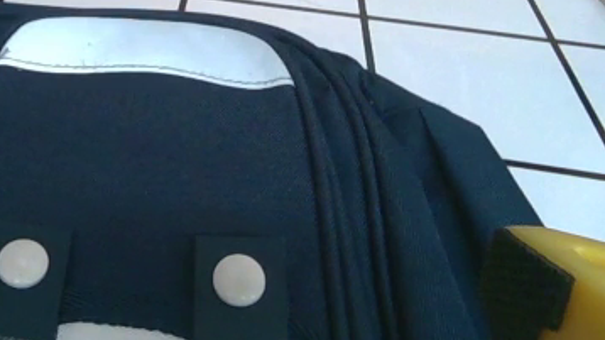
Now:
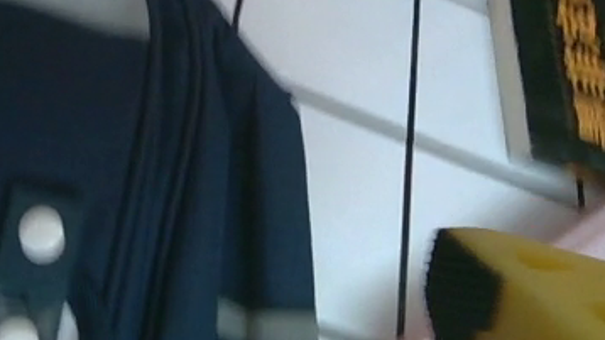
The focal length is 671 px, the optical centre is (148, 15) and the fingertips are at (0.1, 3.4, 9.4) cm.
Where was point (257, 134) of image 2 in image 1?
[447, 164]
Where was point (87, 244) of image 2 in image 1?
[295, 291]
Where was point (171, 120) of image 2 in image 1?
[345, 158]
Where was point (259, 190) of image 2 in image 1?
[472, 209]
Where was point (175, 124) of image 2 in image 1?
[350, 160]
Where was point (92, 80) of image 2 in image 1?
[248, 129]
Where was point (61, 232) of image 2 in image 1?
[263, 280]
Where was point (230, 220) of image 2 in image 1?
[452, 251]
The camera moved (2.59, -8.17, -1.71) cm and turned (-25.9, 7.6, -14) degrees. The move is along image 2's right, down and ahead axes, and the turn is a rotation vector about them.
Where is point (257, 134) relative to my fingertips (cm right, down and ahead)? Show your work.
In image 1: (447, 164)
Lens distortion: small
With the camera's turn undone = (447, 164) rotated by (25.9, -7.6, 14) degrees = (336, -88)
Parallax in y = -88 − 134 = -222 px
Pixels from centre = -88 − 15 = -103 px
Depth = (focal length × move down − pixels from centre × move ahead) / parallax = (671 × (-8.17) − (-103) × (-1.71)) / (-222) = (-5482.07 − 176.13) / (-222) = -5658.2 / (-222) = 25.5 cm
Right of the camera = (x − centre x) × depth / focal length = (257 − 148) × 25.5 / 671 = 4.1 cm
Down from the camera = (y − centre y) × depth / focal length = (134 − 15) × 25.5 / 671 = 4.5 cm
From the fingertips = (right, down, depth) − fingertips = (4.1, 4.5, 25.5) − (0.1, 3.4, 9.4) = (4.0, 1.1, 16.1) cm
Between the fingers? no
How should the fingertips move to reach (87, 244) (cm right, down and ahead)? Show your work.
In image 1: (295, 291)
Lens distortion: small
With the camera's turn undone = (295, 291) rotated by (25.9, -7.6, 14) degrees = (166, -12)
Parallax in y = -12 − 244 = -256 px
Pixels from centre = -12 − 15 = -27 px
Depth = (focal length × move down − pixels from centre × move ahead) / parallax = (671 × (-8.17) − (-27) × (-1.71)) / (-256) = (-5482.07 − 46.17) / (-256) = -5528.24 / (-256) = 21.6 cm
Right of the camera = (x − centre x) × depth / focal length = (87 − 148) × 21.6 / 671 = -2.0 cm
Down from the camera = (y − centre y) × depth / focal length = (244 − 15) × 21.6 / 671 = 7.4 cm
From the fingertips = (right, down, depth) − fingertips = (-2.0, 7.4, 21.6) − (0.1, 3.4, 9.4) = (-2.1, 4.0, 12.2) cm
Between the fingers? no
